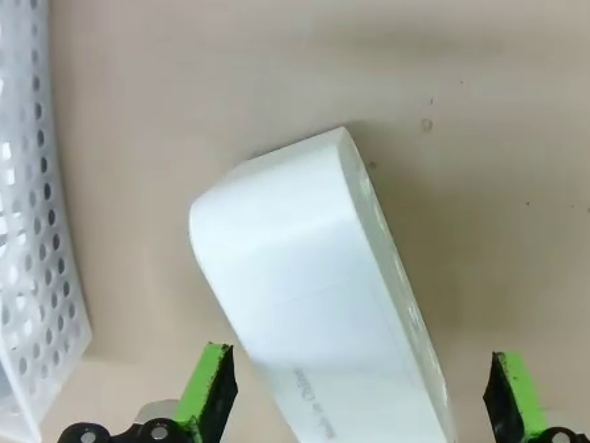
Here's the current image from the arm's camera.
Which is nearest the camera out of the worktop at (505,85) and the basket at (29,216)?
The worktop
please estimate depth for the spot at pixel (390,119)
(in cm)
16.5 cm
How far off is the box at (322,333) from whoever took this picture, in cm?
13.0 cm
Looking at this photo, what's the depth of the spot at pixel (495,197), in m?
0.165 m
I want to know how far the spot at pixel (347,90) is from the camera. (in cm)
16.5 cm
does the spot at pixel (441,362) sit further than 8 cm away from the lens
Yes
